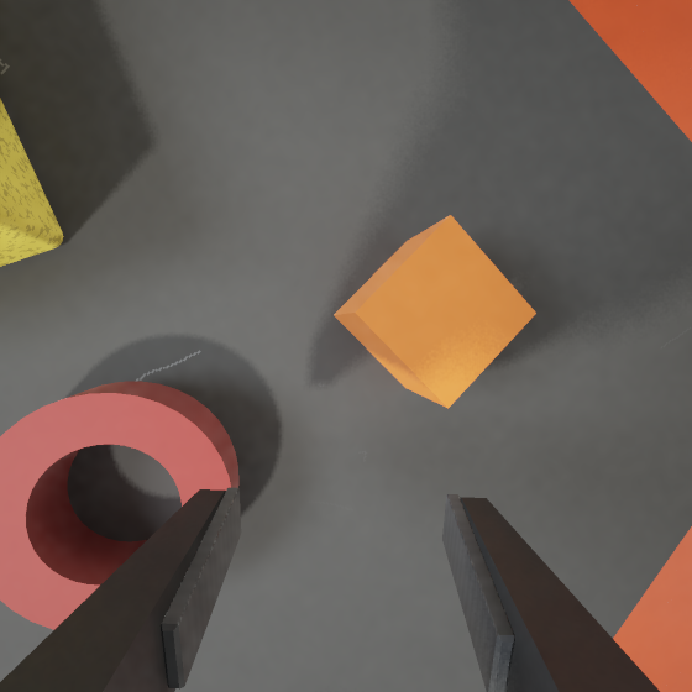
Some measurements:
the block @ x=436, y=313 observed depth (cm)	9.3
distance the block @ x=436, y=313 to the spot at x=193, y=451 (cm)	6.3
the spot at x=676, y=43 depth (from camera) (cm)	114.7
